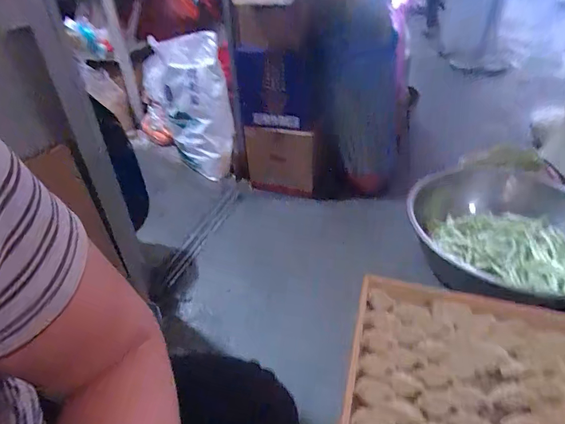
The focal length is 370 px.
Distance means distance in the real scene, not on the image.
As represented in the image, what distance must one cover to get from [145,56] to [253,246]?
99.7 centimetres

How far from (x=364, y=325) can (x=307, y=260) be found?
30.05 inches

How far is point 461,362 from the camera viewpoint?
0.485m

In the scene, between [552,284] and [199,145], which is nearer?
[552,284]

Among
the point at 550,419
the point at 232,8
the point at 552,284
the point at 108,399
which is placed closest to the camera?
the point at 108,399

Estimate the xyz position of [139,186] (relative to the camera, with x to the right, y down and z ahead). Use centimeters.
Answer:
(-40.8, -7.3, 105.7)

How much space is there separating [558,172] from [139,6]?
1703 mm

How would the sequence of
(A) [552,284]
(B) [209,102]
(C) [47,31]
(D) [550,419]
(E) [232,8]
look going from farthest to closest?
(B) [209,102], (E) [232,8], (A) [552,284], (C) [47,31], (D) [550,419]

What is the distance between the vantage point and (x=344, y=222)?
1.225 metres

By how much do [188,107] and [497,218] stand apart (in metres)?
1.222

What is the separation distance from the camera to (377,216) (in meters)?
1.139

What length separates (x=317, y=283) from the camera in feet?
4.059

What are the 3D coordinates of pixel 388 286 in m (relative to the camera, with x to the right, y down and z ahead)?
(0.162, 0.113, 0.562)

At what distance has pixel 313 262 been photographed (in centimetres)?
126.9

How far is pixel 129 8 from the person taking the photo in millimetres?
1565

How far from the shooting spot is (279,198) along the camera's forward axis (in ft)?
4.509

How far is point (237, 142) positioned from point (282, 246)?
0.503m

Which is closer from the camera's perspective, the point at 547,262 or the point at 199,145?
the point at 547,262

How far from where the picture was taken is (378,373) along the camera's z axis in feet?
1.560

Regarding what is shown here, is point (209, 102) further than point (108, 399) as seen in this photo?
Yes

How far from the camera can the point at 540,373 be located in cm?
47.2

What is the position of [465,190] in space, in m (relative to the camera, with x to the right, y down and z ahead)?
(0.567, -0.067, 1.148)

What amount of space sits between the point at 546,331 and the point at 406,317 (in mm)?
186
